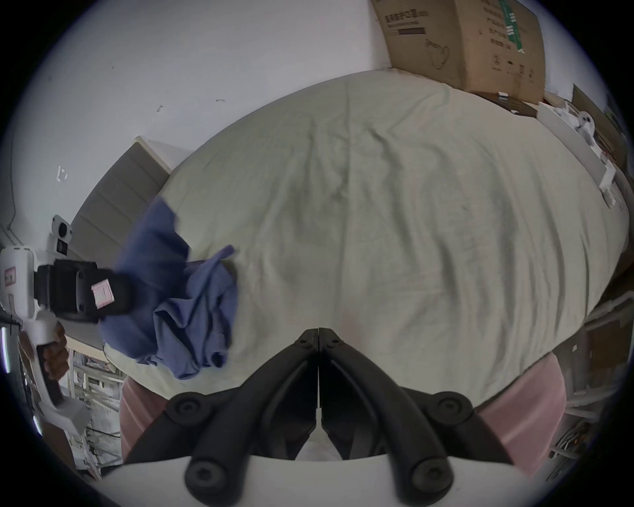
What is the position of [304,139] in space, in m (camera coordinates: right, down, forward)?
(-0.025, -0.236, 0.340)

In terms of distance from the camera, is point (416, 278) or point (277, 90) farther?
point (277, 90)

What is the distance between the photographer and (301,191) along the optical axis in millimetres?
253

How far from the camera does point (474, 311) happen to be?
11.5cm

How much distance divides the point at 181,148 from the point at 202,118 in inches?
10.06

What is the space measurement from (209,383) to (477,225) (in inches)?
13.49

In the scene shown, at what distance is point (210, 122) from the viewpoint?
78.8 cm

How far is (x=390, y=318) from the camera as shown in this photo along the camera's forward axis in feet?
0.461

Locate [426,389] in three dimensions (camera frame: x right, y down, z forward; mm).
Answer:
(84, 104, 102)

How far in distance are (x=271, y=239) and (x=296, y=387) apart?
188mm

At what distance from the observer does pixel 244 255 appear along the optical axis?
0.763ft

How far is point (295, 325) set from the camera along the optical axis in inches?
6.53

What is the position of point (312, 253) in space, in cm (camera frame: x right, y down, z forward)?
(-0.5, 0.0, 19.7)

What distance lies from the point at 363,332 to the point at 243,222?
0.740 ft

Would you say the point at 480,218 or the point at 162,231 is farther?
the point at 162,231

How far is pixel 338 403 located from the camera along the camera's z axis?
66mm

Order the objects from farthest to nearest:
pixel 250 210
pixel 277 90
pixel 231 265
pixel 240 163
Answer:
pixel 277 90 → pixel 240 163 → pixel 250 210 → pixel 231 265

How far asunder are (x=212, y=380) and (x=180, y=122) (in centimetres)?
127.2

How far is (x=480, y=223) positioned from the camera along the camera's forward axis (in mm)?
143

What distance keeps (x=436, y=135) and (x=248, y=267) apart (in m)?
0.347

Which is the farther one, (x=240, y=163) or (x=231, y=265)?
(x=240, y=163)

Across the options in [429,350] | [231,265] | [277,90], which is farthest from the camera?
[277,90]

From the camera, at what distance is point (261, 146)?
40.7 centimetres
